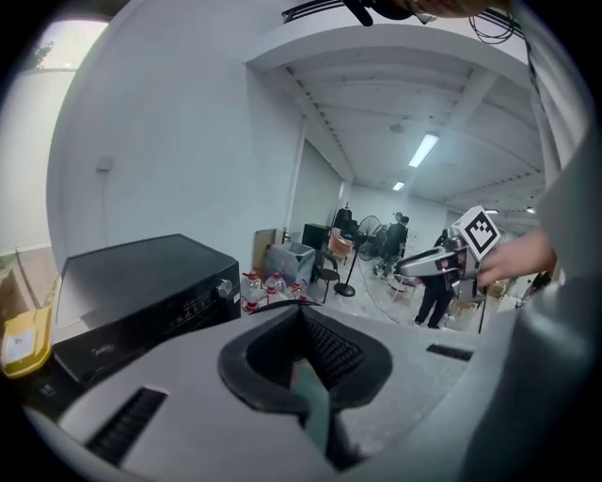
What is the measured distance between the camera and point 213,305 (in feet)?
1.34

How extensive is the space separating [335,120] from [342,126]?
0.22m

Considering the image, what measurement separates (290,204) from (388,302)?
2.59 metres

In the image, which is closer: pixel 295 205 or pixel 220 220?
pixel 220 220

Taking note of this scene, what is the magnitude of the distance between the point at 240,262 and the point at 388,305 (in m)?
2.66

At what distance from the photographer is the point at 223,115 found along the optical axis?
0.88 metres

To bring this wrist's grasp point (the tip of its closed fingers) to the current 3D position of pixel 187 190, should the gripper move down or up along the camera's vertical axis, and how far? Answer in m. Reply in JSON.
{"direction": "up", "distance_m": 0.398}

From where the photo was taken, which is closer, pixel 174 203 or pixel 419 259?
pixel 419 259

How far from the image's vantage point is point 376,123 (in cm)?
181.5

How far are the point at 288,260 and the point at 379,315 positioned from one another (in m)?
1.80

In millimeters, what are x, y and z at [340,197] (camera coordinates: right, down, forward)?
(1618, -1627, 5556)

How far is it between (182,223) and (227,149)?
0.72 metres

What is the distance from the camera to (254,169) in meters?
1.39

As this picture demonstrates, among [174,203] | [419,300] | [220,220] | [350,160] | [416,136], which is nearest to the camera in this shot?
[174,203]

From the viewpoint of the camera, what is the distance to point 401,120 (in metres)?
1.50

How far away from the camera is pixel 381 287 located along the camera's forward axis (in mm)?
2899

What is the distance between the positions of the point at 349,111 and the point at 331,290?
3.11 meters

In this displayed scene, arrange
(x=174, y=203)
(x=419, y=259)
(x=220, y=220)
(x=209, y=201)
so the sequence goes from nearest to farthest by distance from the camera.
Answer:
(x=419, y=259) < (x=174, y=203) < (x=209, y=201) < (x=220, y=220)

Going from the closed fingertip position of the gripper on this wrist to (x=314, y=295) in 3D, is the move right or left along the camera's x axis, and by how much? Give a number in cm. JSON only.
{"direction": "right", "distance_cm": 24.0}

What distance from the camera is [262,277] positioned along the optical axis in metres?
1.96

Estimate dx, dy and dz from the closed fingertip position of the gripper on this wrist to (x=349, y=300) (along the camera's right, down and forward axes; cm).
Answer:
(86.8, 108.0, 222.6)

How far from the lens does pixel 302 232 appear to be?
320.5 cm

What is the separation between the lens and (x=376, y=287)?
9.464 feet

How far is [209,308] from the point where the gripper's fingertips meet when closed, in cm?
44.7

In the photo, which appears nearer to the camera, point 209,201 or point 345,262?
point 209,201

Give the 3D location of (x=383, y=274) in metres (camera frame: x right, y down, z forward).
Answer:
(2.289, 1.028, 3.535)

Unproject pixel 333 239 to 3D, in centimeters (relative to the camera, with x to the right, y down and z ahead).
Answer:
(98.3, 7.1, 413.9)
